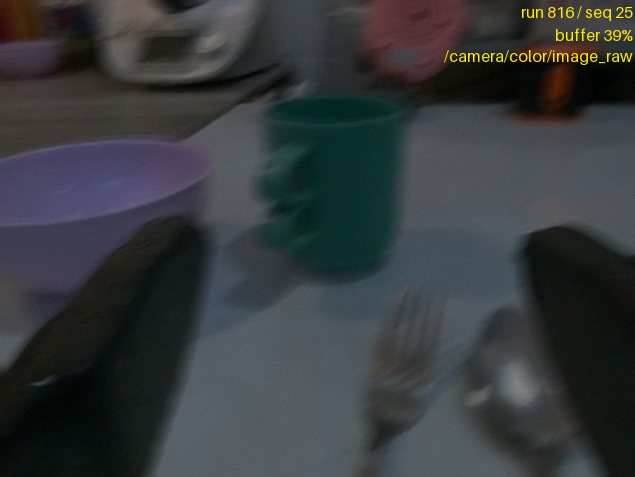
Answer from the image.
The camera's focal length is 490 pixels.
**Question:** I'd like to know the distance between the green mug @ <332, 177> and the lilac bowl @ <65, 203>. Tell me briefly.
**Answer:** Straight line: 18.7 cm.

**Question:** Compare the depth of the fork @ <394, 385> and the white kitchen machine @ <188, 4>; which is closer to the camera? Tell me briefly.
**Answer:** the fork

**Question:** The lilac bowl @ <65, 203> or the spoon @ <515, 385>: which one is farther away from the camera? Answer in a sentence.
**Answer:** The lilac bowl is deeper.

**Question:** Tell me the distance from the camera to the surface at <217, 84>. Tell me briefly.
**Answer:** 85.9 cm, roughly.

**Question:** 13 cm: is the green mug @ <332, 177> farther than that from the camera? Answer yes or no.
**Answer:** yes

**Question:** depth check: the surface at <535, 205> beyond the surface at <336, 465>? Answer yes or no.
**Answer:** yes

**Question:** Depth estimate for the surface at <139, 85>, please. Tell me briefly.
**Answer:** Approximately 87.7 cm.

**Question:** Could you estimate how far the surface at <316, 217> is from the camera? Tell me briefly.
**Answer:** Depth: 26.0 cm.

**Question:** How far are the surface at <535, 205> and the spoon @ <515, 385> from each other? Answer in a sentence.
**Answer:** I get 22.0 cm.

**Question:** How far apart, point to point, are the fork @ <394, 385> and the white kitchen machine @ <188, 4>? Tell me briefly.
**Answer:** Approximately 82.3 cm.

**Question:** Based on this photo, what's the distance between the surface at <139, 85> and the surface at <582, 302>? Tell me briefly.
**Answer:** Straight line: 92.3 cm.

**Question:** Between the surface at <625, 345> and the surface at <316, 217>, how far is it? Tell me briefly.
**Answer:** Approximately 19.8 cm.

